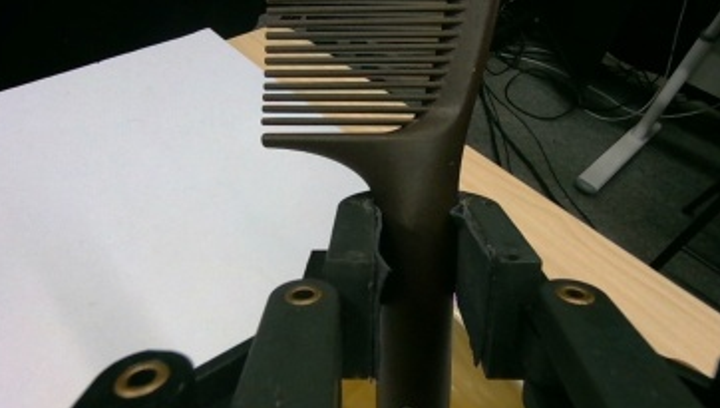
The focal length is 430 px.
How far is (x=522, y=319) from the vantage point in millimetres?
75

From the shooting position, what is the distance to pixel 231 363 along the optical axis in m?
0.070

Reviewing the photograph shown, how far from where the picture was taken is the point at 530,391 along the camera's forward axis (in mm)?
72

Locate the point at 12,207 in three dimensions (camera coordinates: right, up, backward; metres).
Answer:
(-0.246, -0.003, -0.316)

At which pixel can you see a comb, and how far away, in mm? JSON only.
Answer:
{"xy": [426, 114], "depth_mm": 93}

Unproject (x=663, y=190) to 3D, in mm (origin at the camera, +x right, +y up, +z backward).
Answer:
(974, 45, -1336)

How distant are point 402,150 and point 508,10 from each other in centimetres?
201.6

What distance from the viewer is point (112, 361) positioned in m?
0.249

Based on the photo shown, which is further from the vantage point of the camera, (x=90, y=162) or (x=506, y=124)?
(x=506, y=124)

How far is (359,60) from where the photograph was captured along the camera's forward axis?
0.312 ft

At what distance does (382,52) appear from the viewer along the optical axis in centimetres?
9.4

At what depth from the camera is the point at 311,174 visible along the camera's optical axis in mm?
354

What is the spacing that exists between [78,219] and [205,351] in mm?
143

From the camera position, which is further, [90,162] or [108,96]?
[108,96]

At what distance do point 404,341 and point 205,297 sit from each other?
0.210 meters

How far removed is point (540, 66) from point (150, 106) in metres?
1.736

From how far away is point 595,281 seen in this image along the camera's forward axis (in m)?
0.329

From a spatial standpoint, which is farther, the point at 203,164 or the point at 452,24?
the point at 203,164
